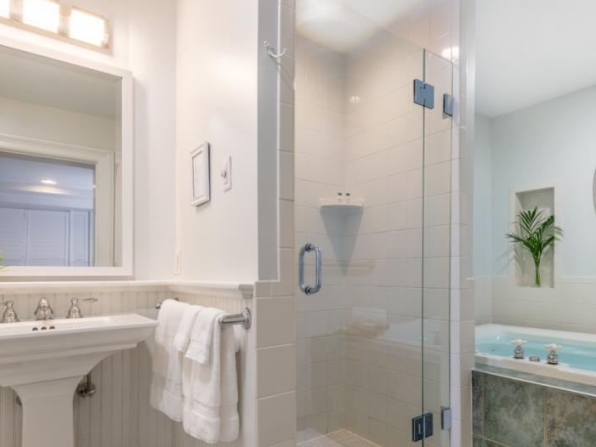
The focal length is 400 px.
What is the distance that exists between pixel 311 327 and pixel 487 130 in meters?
2.88

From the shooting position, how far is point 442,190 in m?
1.95

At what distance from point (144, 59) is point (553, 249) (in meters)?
3.13

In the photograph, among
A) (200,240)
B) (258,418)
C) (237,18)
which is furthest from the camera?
(200,240)

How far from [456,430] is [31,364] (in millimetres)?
1781

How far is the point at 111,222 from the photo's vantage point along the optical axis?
2.15 m

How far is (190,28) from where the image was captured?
2.15 meters

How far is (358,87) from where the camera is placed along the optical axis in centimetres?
199

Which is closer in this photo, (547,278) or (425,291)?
(425,291)

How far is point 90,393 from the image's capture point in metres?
1.94

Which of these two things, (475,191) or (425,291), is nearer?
(425,291)

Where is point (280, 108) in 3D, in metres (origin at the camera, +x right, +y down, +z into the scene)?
(-0.04, -0.39, 1.46)

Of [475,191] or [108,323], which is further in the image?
[475,191]

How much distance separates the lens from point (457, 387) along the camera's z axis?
1821mm

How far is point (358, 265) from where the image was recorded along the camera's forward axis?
6.08ft

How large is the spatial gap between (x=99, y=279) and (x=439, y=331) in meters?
1.68

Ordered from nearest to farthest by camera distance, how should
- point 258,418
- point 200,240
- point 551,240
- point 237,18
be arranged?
point 258,418 < point 237,18 < point 200,240 < point 551,240

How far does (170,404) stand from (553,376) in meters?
1.67

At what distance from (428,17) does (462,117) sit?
66cm

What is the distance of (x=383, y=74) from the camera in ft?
6.56

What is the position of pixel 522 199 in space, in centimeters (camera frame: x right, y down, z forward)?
(201, -22, 328)

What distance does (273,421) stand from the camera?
132 cm

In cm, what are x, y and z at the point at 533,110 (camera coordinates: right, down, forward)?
(206, -98, 325)
